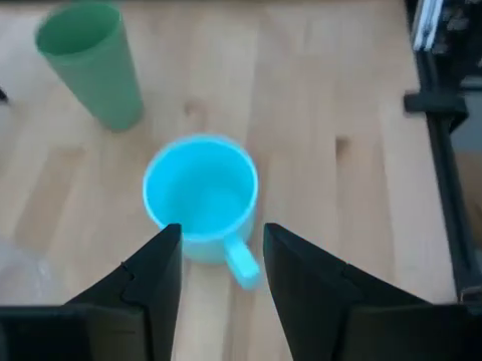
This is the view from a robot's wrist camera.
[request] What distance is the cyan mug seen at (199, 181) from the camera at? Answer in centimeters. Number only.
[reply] 29.1
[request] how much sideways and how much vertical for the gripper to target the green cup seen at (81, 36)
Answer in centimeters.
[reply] 12.6 to the left; 8.4 up
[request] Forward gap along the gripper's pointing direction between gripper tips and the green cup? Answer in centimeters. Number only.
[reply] 26.5
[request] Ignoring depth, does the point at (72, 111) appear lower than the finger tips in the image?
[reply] no
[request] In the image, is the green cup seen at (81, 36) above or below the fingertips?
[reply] above
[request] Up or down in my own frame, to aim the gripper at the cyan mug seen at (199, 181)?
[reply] down
